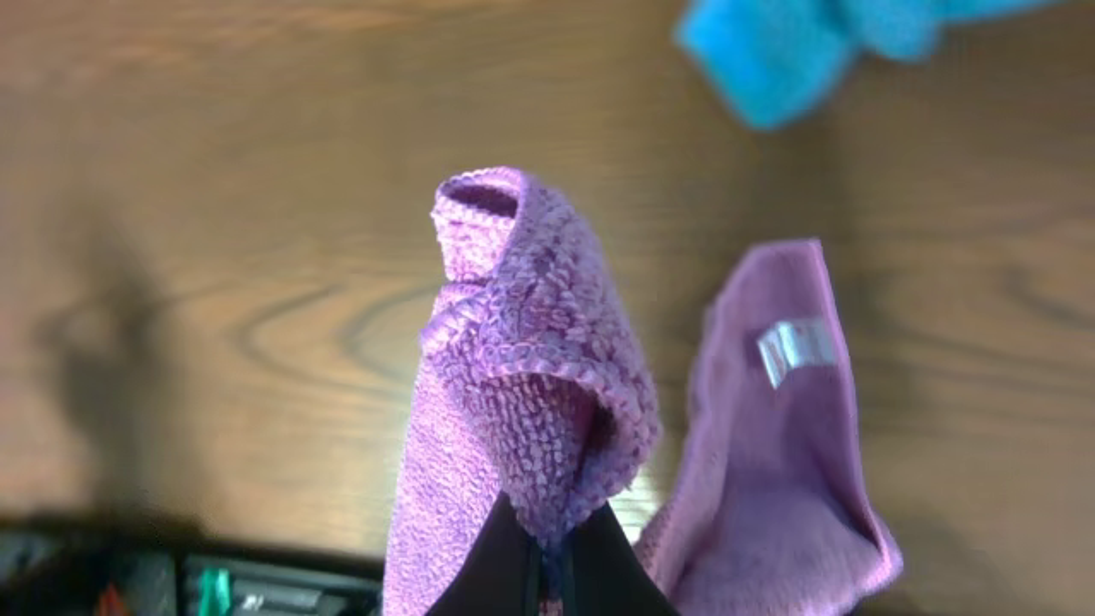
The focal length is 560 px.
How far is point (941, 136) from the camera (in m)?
0.30
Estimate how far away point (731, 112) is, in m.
0.32
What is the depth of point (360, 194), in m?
0.39
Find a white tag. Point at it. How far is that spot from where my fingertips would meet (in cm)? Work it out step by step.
Where the fingertips would meet: pixel (541, 509), depth ≈ 9.5 cm
White tag: pixel (796, 341), depth ≈ 31.2 cm
Ahead = object depth - fingertip depth = 31.2 - 9.5 = 21.7 cm
Right of the fingertips ≈ 14.3 cm
Down from the fingertips ≈ -1.5 cm
Distance = √(ahead² + right² + down²) = √(21.7² + 14.3² + (-1.5)²) = 26.0 cm
